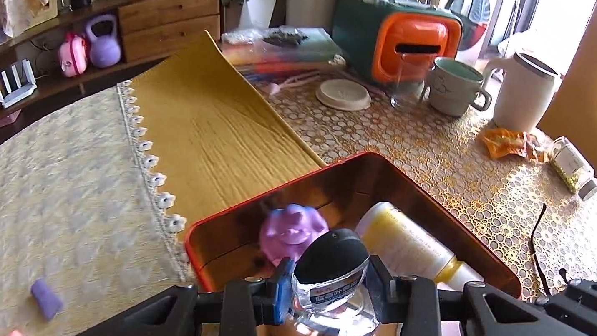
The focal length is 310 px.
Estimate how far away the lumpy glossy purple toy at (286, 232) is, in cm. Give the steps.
Physical size ≈ 5.1 cm
Endpoints: (264, 254), (314, 207)
Size in the image = √((314 - 264)² + (254 - 207)²) = 69 px
Depth = focal length × physical size / size in the image = 310 × 5.1 / 69 = 22.9 cm
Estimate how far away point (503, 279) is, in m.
0.207
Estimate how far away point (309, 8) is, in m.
1.459
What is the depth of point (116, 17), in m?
1.036
